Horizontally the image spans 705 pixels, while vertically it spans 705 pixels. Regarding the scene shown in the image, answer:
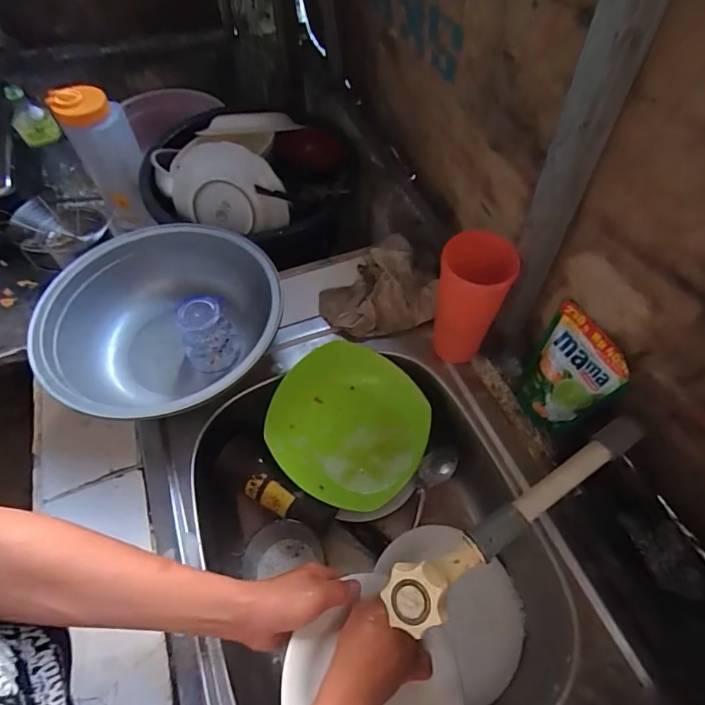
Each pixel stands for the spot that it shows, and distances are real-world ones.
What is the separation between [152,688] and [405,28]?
0.93m

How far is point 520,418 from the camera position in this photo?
0.58 m

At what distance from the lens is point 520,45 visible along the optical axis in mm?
428

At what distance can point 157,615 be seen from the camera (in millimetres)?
361

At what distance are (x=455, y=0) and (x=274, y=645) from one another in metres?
0.73

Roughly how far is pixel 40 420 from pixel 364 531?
0.47 metres

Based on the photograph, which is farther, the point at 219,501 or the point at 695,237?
the point at 219,501

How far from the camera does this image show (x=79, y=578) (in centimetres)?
33.9

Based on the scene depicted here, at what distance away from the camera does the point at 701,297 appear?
342mm

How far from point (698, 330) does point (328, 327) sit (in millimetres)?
446

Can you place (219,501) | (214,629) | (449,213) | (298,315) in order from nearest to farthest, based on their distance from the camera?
(214,629)
(219,501)
(298,315)
(449,213)

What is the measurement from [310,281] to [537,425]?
0.42 m

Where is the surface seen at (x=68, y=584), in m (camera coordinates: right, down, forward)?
(-0.226, 0.184, 0.335)

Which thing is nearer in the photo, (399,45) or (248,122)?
(399,45)

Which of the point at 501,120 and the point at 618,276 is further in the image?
the point at 501,120

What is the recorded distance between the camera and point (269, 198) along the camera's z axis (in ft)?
2.46

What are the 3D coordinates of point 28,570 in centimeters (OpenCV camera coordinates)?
(-25.0, 16.8, 32.5)

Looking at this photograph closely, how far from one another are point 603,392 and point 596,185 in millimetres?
227

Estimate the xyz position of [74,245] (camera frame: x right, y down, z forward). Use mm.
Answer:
(-550, -212, 837)

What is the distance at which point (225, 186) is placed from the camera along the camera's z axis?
73.4 cm

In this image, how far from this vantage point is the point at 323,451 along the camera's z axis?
0.60m

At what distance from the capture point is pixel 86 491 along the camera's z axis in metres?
0.52

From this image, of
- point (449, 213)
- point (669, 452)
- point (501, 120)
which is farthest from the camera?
point (449, 213)
